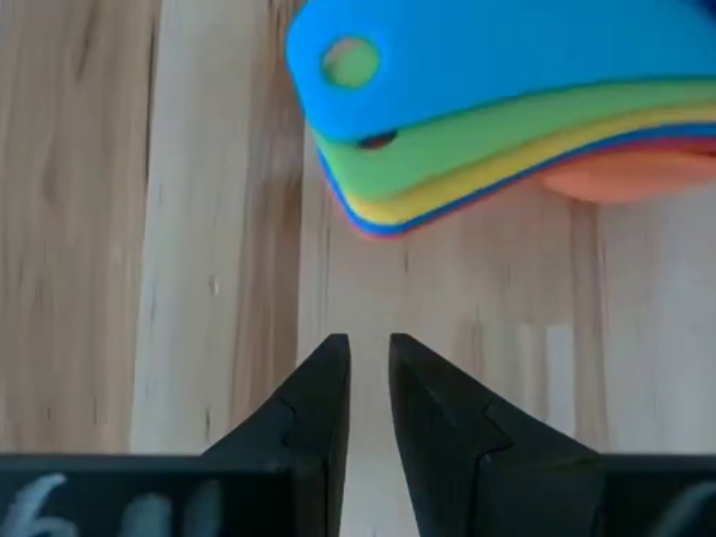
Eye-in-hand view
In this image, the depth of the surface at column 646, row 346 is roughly 164 mm.
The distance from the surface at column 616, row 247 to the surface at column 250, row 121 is 126 mm.
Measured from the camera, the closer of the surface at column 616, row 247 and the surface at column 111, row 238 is the surface at column 111, row 238.
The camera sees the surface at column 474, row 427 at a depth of 66 mm.
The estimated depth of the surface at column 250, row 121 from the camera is 144 mm.
